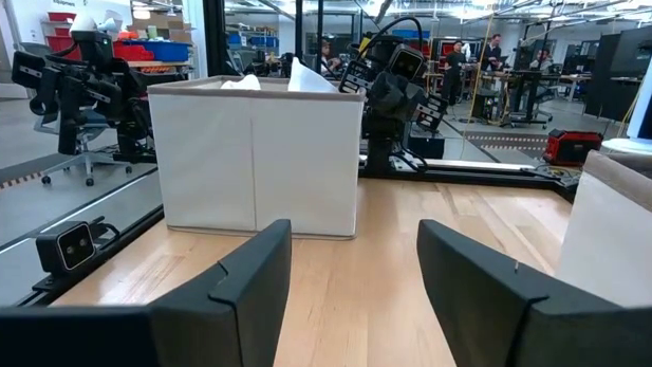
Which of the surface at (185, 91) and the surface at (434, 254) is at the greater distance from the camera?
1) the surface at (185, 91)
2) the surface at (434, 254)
1
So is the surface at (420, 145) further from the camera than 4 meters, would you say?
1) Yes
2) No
2
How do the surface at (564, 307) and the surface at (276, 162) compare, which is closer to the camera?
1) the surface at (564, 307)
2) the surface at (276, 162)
1
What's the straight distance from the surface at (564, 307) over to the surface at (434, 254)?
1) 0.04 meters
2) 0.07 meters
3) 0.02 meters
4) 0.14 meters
1
